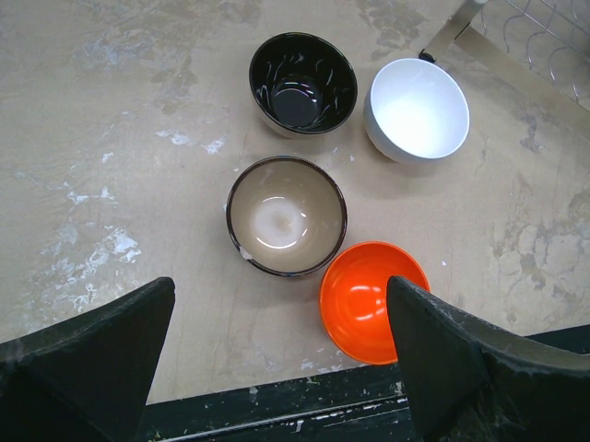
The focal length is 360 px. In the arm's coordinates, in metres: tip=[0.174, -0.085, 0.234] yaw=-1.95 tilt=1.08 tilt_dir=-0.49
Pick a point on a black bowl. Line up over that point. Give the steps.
Black bowl: at (304, 87)
Spot straight below the gripper: (241, 300)
Error right in the picture ≈ 0.060 m
Error up in the picture ≈ 0.237 m
Picture right, in the arm's axes = (cos(yaw), sin(yaw)) = (cos(-1.95), sin(-1.95)) = (-0.370, -0.929)
Picture up, in the arm's axes = (-sin(yaw), cos(yaw)) = (0.929, -0.370)
Move = error right × picture right + error up × picture up = 0.060 × (-0.370, -0.929) + 0.237 × (0.929, -0.370) = (0.198, -0.143) m
New position = tip + move = (0.174, -0.085) + (0.198, -0.143) = (0.372, -0.228) m
Length of the move = √(0.198² + (-0.143)²) = 0.244 m
Lined up to begin with (within 0.02 m)? 0.244 ≥ 0.02, so no
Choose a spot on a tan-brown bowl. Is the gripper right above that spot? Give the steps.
Tan-brown bowl: at (286, 212)
Spot straight below the gripper: (241, 300)
Error right in the picture ≈ 0.042 m
Error up in the picture ≈ 0.091 m
Picture right, in the arm's axes = (cos(yaw), sin(yaw)) = (cos(-1.95), sin(-1.95)) = (-0.370, -0.929)
Picture up, in the arm's axes = (-sin(yaw), cos(yaw)) = (0.929, -0.370)
Move = error right × picture right + error up × picture up = 0.042 × (-0.370, -0.929) + 0.091 × (0.929, -0.370) = (0.069, -0.073) m
New position = tip + move = (0.174, -0.085) + (0.069, -0.073) = (0.243, -0.158) m
Length of the move = √(0.069² + (-0.073)²) = 0.100 m
Lined up (within 0.02 m)? 0.100 ≥ 0.02, so no
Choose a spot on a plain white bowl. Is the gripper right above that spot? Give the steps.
Plain white bowl: at (417, 110)
Spot straight below the gripper: (241, 300)
Error right in the picture ≈ 0.194 m
Error up in the picture ≈ 0.221 m
Picture right, in the arm's axes = (cos(yaw), sin(yaw)) = (cos(-1.95), sin(-1.95)) = (-0.370, -0.929)
Picture up, in the arm's axes = (-sin(yaw), cos(yaw)) = (0.929, -0.370)
Move = error right × picture right + error up × picture up = 0.194 × (-0.370, -0.929) + 0.221 × (0.929, -0.370) = (0.134, -0.262) m
New position = tip + move = (0.174, -0.085) + (0.134, -0.262) = (0.308, -0.347) m
Length of the move = √(0.134² + (-0.262)²) = 0.294 m
Lined up (within 0.02 m)? 0.294 ≥ 0.02, so no
